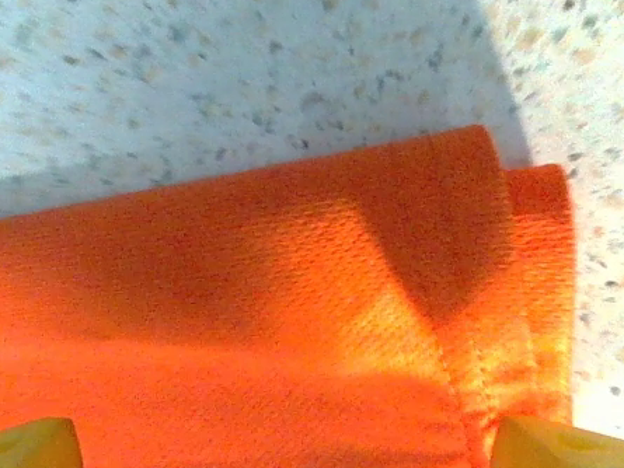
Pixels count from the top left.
<question>What is the true 3D distance from the spot at column 118, row 74 to the spot at column 140, row 447?</question>
<answer>8 cm</answer>
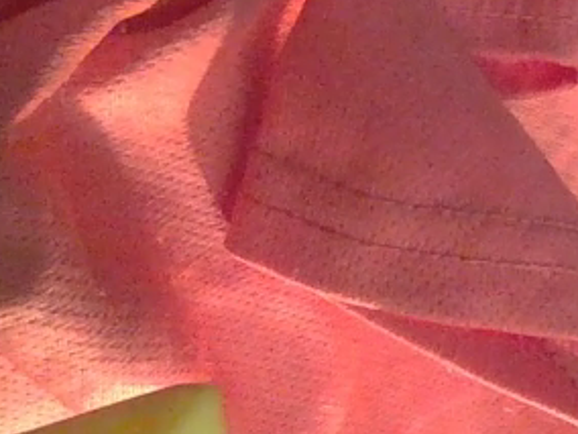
<question>What is the true 3D distance from the spot at column 467, row 74 to the spot at column 180, row 72?</question>
<answer>4 cm</answer>
